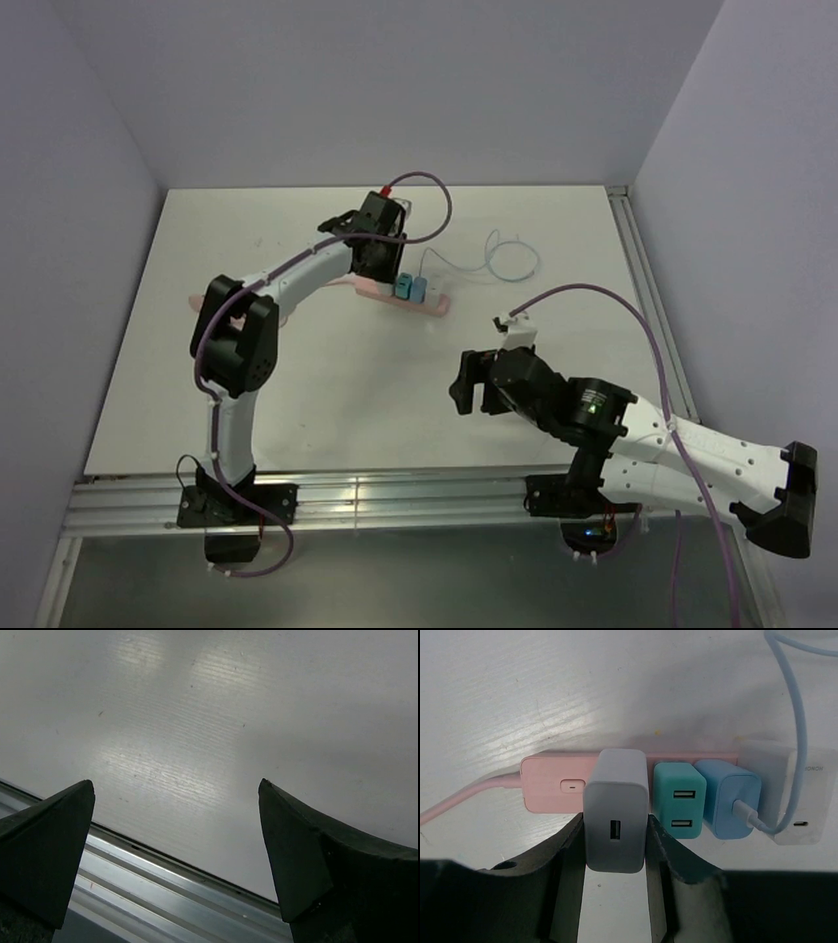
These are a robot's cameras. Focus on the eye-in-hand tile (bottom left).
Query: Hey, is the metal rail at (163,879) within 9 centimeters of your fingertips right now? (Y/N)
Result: N
